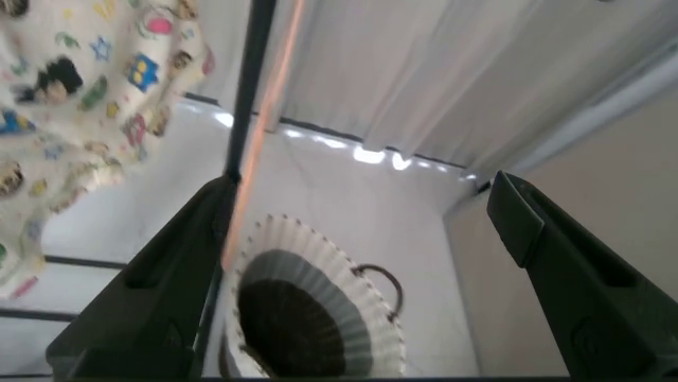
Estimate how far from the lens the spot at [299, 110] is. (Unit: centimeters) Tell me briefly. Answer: The spot at [299, 110] appears at a camera distance of 146.7 cm.
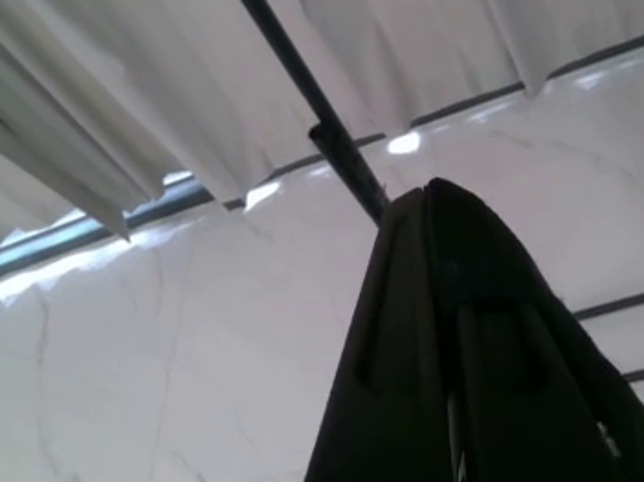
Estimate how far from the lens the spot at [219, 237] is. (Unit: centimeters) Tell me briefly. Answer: The spot at [219, 237] appears at a camera distance of 181.7 cm.
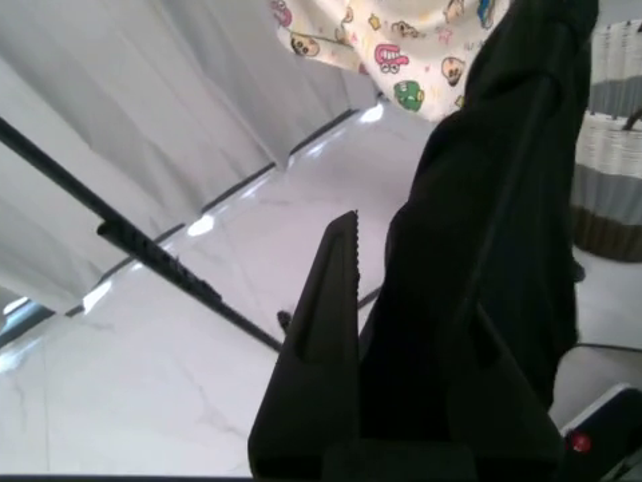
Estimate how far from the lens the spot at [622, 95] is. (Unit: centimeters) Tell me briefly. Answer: The spot at [622, 95] appears at a camera distance of 100.1 cm.
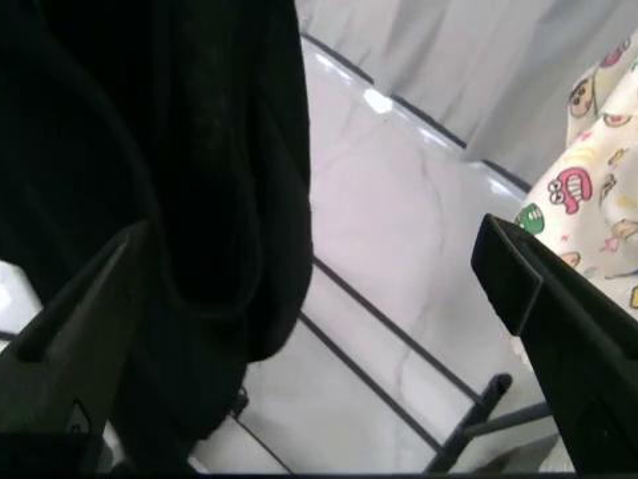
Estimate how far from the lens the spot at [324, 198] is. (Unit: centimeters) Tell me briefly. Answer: The spot at [324, 198] appears at a camera distance of 135.4 cm.
